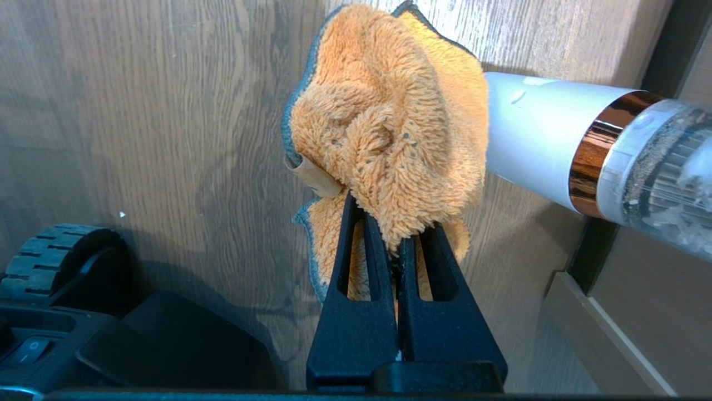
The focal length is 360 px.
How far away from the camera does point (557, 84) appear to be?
0.228 metres

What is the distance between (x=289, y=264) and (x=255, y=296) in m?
0.075

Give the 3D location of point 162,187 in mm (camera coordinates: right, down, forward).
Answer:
(-242, -17, 443)

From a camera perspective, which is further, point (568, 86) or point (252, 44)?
point (252, 44)

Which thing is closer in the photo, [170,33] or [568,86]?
[568,86]

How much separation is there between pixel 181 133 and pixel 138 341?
226mm

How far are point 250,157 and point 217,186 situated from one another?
0.059 metres

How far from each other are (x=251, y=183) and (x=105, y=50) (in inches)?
8.08

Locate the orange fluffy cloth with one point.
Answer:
(390, 128)

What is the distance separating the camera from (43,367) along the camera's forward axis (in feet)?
0.885

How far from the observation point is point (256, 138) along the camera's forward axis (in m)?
0.415

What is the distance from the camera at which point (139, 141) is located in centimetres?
42.1

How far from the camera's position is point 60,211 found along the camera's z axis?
1.514ft

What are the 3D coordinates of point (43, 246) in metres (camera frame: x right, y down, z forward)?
(-0.336, 0.049, 0.380)

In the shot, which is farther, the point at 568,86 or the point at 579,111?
the point at 568,86

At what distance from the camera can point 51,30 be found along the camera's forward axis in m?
0.374

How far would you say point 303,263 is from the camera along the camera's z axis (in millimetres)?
482

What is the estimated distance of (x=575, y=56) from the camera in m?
0.374
